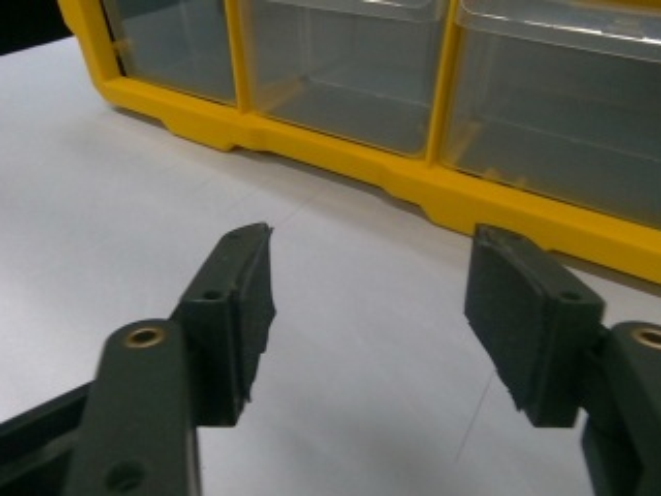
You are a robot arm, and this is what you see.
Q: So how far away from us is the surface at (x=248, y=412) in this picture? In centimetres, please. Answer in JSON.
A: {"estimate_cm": 15.3}
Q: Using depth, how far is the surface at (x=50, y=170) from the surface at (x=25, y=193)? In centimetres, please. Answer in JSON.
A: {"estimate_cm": 2.5}
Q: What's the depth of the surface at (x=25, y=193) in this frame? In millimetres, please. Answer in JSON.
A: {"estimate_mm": 252}
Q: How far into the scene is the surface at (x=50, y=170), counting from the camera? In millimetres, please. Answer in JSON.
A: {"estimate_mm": 272}
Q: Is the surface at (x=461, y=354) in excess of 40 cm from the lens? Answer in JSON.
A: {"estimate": false}
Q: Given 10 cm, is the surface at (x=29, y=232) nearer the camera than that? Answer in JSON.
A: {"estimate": false}
